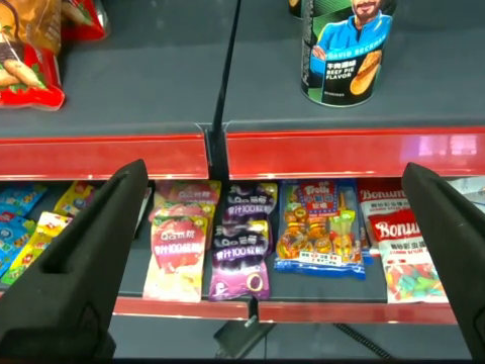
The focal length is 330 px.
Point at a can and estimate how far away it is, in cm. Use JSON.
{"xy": [348, 24], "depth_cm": 21.6}
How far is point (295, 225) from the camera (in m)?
0.643
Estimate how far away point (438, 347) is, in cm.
88.1
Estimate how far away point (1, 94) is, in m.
0.312
